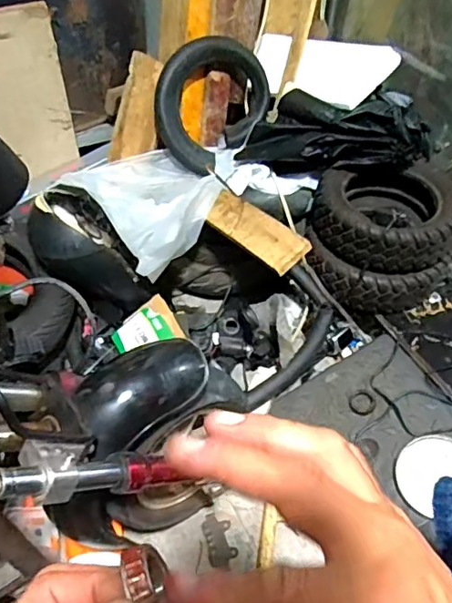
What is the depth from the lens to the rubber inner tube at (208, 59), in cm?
102.9
